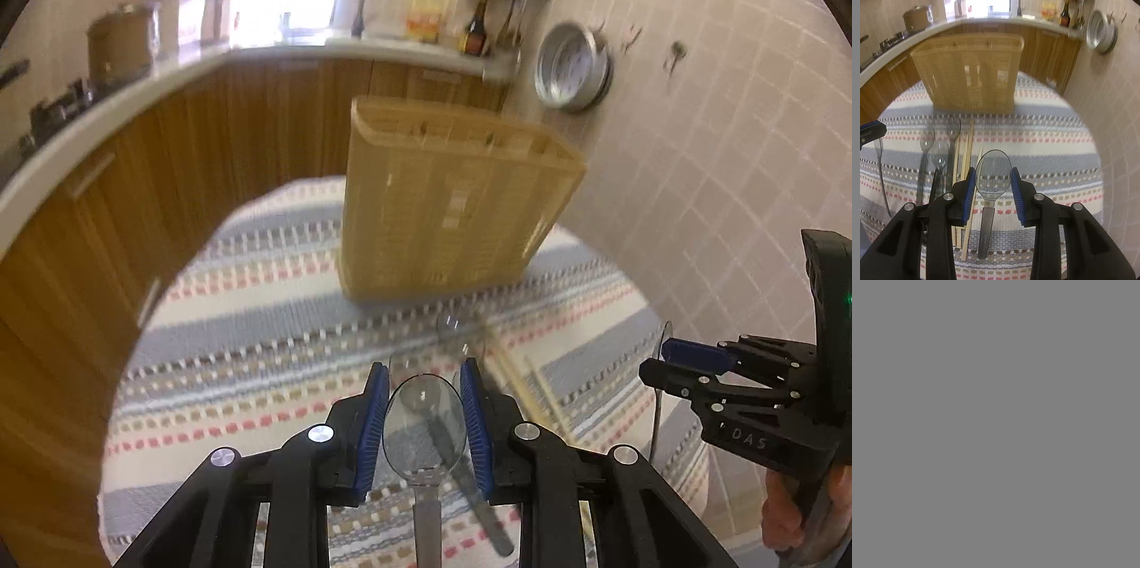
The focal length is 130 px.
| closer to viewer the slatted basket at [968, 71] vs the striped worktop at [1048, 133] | The slatted basket. |
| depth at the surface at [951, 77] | 0.18 m. |
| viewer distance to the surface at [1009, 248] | 0.15 m. |
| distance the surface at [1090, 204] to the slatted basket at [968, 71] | 0.30 m. |
